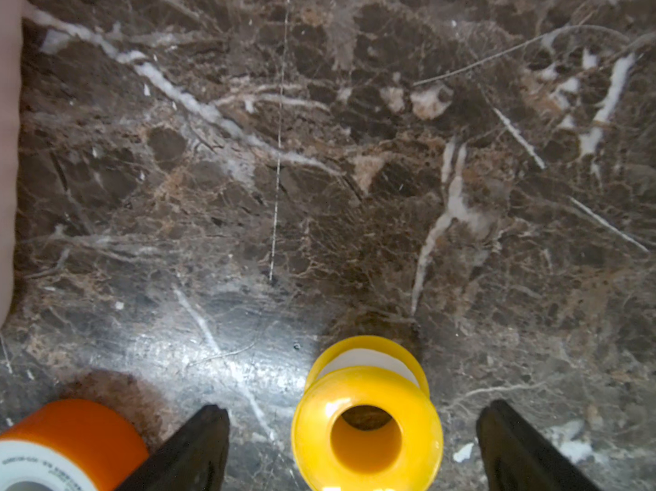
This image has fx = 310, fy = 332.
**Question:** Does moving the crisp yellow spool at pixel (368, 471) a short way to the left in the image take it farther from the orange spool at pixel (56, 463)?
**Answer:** no

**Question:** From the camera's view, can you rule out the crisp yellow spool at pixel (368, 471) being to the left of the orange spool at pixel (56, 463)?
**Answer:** yes

